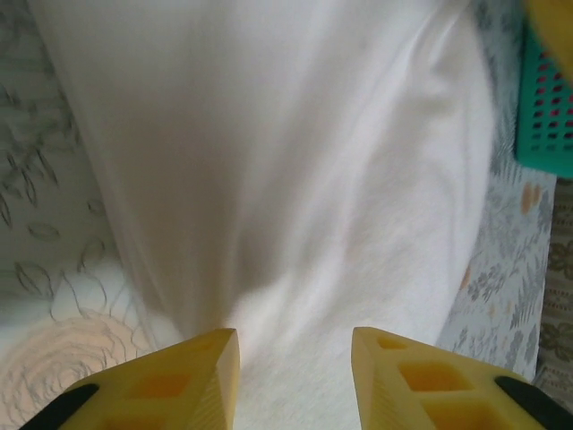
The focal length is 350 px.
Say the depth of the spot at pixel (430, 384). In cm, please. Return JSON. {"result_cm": 7.2}
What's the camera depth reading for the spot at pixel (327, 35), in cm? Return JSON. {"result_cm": 15.8}
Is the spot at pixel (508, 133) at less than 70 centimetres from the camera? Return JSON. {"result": true}
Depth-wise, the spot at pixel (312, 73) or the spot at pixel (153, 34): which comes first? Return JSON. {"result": "spot at pixel (153, 34)"}
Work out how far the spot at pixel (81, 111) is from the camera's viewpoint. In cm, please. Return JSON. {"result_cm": 10.2}
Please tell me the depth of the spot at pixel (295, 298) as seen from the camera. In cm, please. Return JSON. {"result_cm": 16.4}
